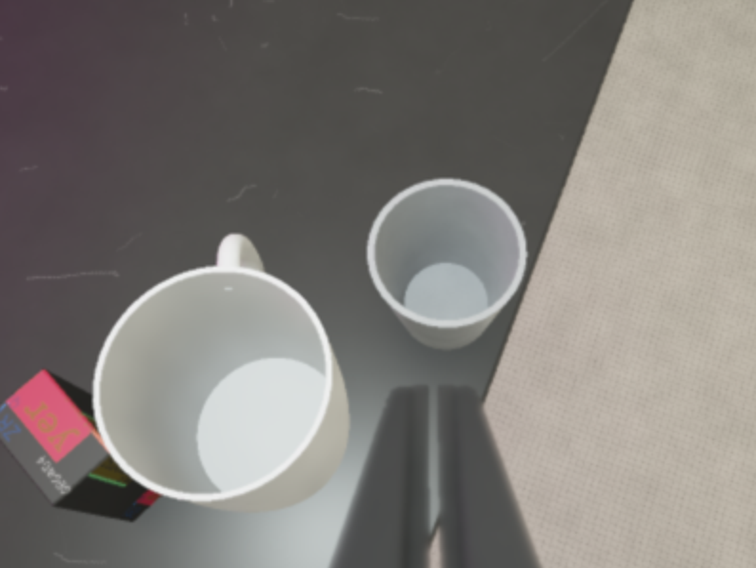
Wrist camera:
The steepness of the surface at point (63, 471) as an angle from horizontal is 0°.
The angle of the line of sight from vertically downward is 20°.
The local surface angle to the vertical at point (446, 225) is 8°.
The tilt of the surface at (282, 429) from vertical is 90°.
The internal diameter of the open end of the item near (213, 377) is 8.9 centimetres.
